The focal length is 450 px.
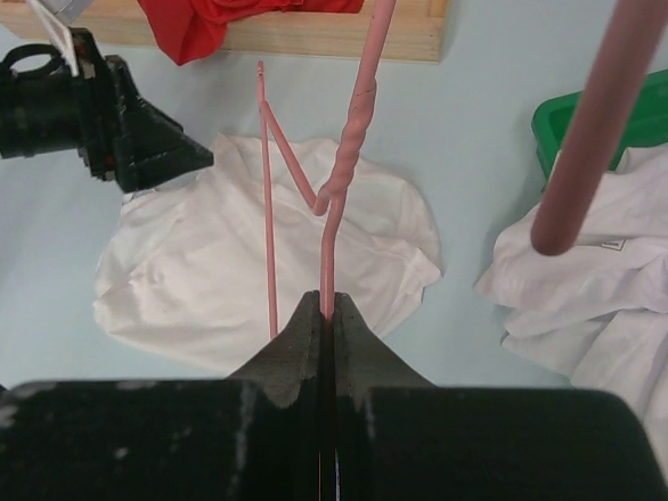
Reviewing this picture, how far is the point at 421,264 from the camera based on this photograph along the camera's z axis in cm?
41.2

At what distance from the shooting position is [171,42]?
1.494 ft

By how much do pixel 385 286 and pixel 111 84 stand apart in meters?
0.278

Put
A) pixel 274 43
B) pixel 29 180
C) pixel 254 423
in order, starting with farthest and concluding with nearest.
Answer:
1. pixel 29 180
2. pixel 274 43
3. pixel 254 423

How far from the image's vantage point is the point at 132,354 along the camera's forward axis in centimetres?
45.9

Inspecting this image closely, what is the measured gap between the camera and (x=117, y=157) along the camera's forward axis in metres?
0.336

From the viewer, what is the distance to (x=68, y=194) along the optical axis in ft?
1.723

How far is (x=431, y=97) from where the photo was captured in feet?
1.512

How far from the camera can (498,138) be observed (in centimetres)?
43.6

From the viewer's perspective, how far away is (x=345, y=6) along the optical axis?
1.570 feet

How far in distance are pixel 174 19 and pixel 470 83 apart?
1.004 feet

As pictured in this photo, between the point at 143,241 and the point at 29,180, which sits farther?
the point at 29,180

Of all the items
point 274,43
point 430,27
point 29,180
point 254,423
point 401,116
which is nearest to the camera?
point 254,423

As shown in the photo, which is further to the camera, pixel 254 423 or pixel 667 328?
pixel 667 328

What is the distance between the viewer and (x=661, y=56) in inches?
16.71

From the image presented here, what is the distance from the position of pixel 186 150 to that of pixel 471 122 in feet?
0.904

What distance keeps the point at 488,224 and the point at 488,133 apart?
3.71 inches

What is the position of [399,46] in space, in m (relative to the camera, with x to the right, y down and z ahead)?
(0.067, -0.210, 0.454)

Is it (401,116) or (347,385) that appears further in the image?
(401,116)

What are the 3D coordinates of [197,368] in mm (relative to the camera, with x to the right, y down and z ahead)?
(-131, 113, 427)

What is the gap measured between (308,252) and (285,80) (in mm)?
208

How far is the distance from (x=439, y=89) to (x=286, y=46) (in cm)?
17.7

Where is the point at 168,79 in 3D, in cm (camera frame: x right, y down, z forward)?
(-20.2, -20.9, 53.7)
